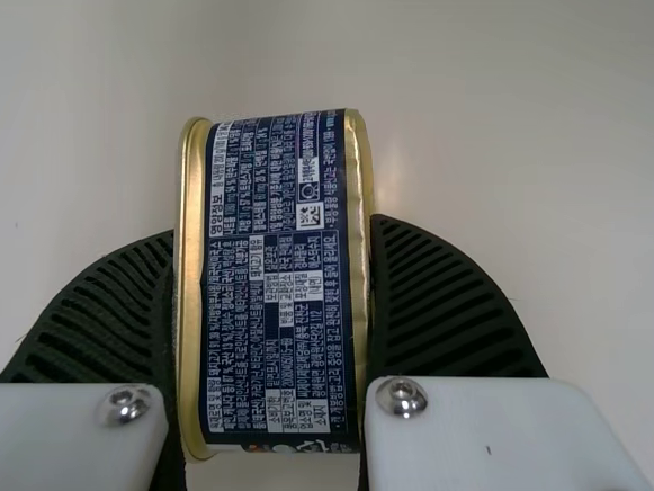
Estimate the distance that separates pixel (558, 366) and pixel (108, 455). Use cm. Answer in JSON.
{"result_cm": 14}
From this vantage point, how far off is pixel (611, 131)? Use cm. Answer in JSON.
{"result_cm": 16}
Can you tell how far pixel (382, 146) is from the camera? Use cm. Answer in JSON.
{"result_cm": 18}
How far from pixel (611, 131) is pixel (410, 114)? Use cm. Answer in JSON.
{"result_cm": 7}
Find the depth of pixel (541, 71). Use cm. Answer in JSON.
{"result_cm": 17}
